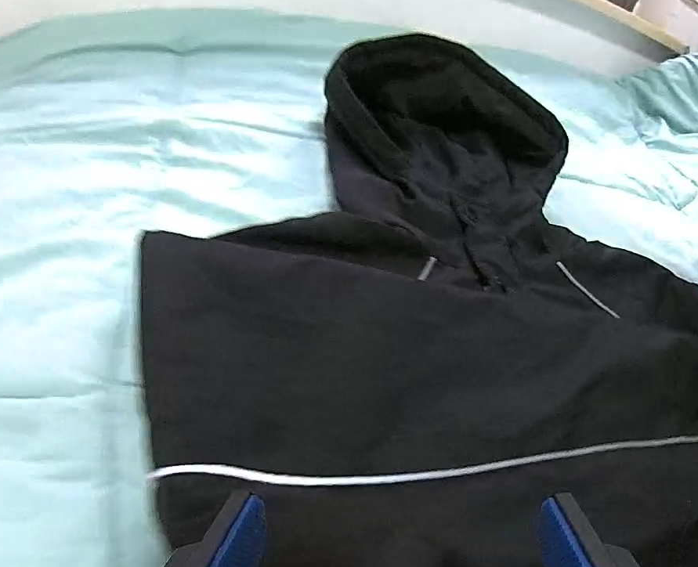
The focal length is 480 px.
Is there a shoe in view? no
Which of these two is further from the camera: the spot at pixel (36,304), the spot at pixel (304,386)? The spot at pixel (36,304)
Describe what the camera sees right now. A black hooded jacket with thin pale piping lies partly folded on a light aqua sheet, with two blue-padded gripper fingers at the bottom edge.
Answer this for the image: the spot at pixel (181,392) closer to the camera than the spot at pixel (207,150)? Yep
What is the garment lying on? a light aqua sheet
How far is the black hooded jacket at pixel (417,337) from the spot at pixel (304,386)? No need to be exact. 7 cm
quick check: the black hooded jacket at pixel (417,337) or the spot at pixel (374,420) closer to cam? The spot at pixel (374,420)
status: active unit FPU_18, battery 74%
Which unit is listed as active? FPU_18
